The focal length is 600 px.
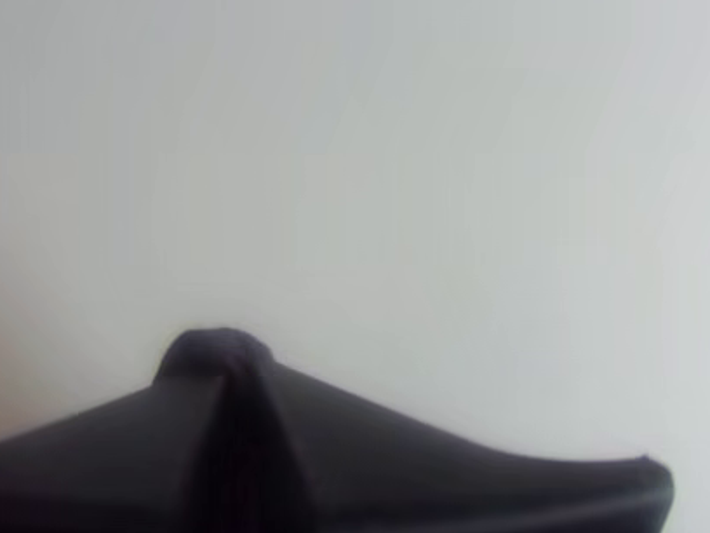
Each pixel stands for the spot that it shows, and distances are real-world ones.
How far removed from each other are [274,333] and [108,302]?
0.191 m

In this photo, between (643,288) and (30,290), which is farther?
(30,290)

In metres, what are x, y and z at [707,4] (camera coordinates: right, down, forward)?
(0.369, -0.247, 0.485)

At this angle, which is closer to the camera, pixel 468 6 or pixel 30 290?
pixel 468 6

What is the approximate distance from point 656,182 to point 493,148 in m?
0.166

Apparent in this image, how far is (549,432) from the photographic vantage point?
55.7 cm

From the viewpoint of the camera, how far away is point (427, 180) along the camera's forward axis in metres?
0.550

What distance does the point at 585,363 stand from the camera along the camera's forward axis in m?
0.544

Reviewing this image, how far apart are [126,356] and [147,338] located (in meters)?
0.035

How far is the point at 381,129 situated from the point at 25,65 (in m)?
0.431

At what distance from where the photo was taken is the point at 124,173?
1.957 ft

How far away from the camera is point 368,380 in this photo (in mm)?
578

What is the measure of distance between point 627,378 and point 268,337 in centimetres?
36.1

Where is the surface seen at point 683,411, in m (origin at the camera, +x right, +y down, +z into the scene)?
(0.340, 0.151, 0.534)

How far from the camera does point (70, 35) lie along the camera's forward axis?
58.9cm

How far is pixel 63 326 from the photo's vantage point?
0.629m

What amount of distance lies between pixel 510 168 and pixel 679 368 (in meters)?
0.265

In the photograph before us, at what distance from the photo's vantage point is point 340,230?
1.860ft

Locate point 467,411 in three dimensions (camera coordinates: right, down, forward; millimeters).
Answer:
(112, 141, 566)

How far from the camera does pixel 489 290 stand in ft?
1.808
